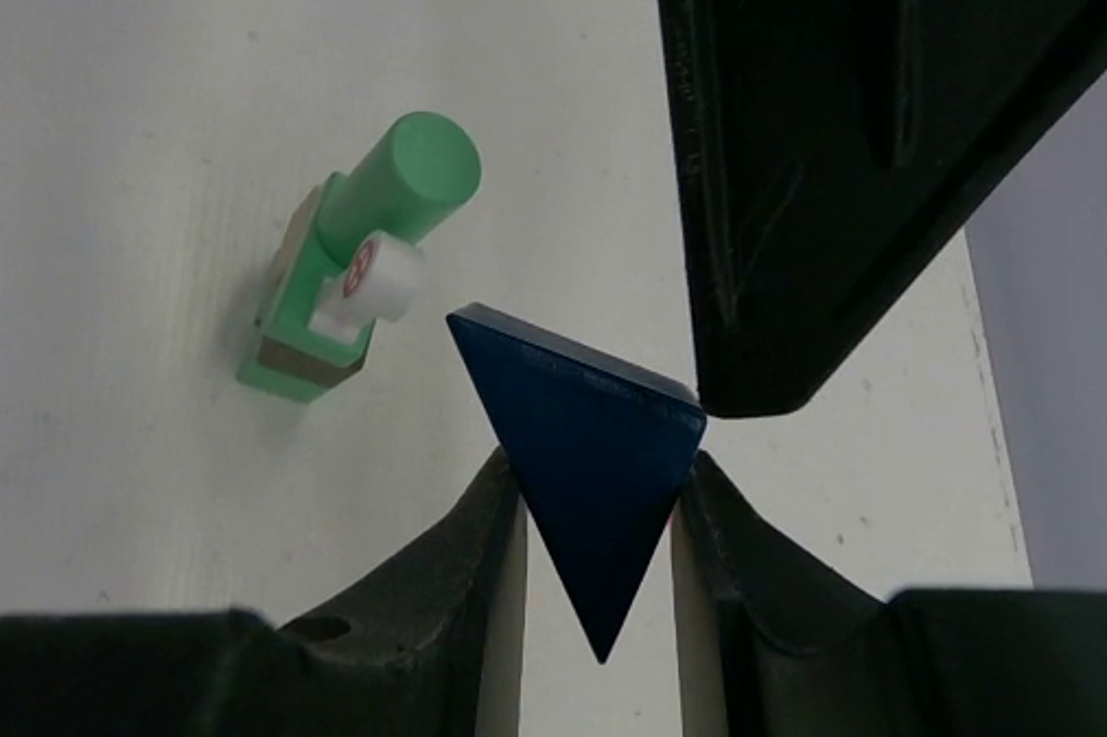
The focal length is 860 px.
If a pointer landed on the dark blue block near (600, 436) when it was meant for the green cylinder near (418, 173), which direction would correct it, left or right? left
At a constant speed, which of the dark blue block near (600, 436) or the green cylinder near (418, 173) would the camera reach later if heading straight for it? the green cylinder
If the camera image were flipped horizontally, on which side of the green cylinder near (418, 173) would the dark blue block near (600, 436) appear, left or right? left
